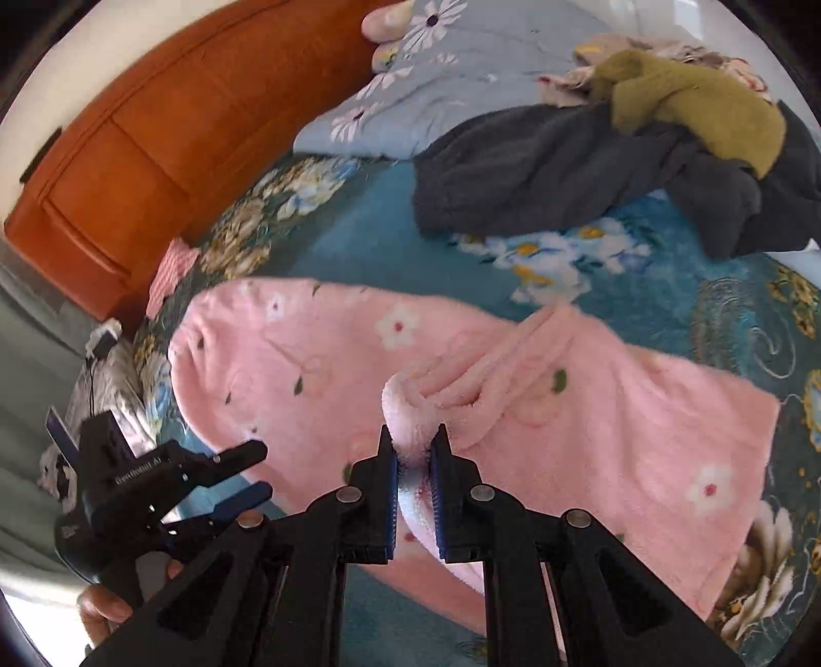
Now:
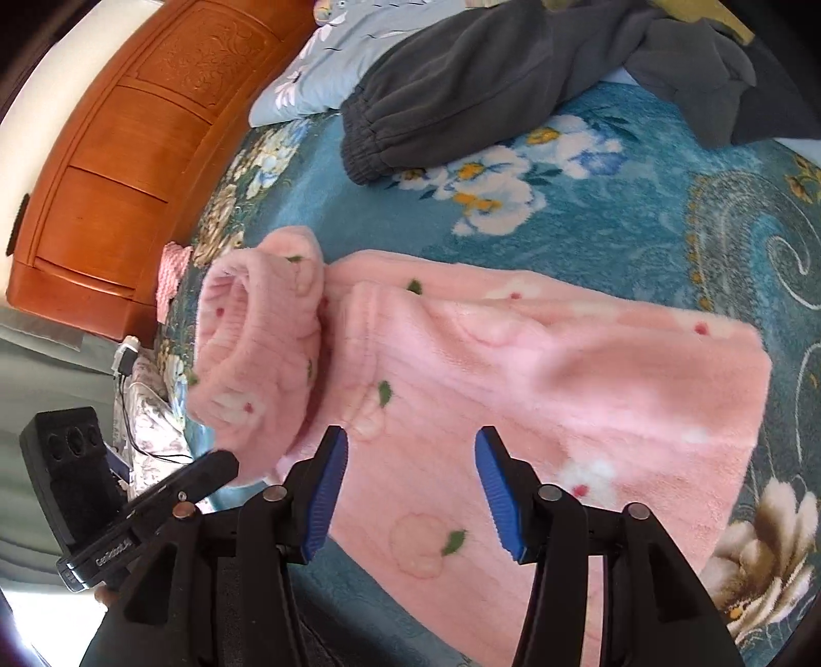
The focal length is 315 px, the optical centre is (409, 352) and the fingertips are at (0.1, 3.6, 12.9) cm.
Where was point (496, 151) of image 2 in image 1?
[551, 237]
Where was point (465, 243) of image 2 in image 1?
[522, 309]
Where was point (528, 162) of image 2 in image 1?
[578, 252]
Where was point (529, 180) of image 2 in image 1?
[578, 267]
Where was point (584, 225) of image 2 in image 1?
[619, 310]
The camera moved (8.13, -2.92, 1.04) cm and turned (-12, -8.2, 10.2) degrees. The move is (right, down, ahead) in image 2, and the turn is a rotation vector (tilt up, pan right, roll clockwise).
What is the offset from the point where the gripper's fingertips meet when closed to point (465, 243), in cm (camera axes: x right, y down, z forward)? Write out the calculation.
Match in image 1: (522, 309)
Lens distortion: small
Without the rotation = (522, 309) rotated by (12, 8.2, -10.2) degrees = (568, 207)
Disparity in x = 568 − 465 = 103 px
Pixels from centre = 568 − 409 = 159 px
Depth = (focal length × move right − pixels from centre × move ahead) / disparity = (315 × 8.13 − 159 × 1.04) / 103 = (2560.95 − 165.36) / 103 = 2395.59 / 103 = 23.3 cm
Right of the camera ≈ 4.4 cm
Down from the camera ≈ -8.5 cm
From the fingertips = (right, down, depth) − fingertips = (4.4, -8.5, 23.3) − (0.1, 3.6, 12.9) = (4.3, -12.1, 10.4) cm
Between the fingers? no
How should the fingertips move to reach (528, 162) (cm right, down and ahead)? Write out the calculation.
Match in image 1: (578, 252)
Lens distortion: too large to triangulate
Estimated depth ≈ 20.4 cm
Right of the camera ≈ 9.5 cm
Down from the camera ≈ -15.1 cm
From the fingertips = (right, down, depth) − fingertips = (9.5, -15.1, 20.4) − (0.1, 3.6, 12.9) = (9.4, -18.7, 7.5) cm
Between the fingers? no
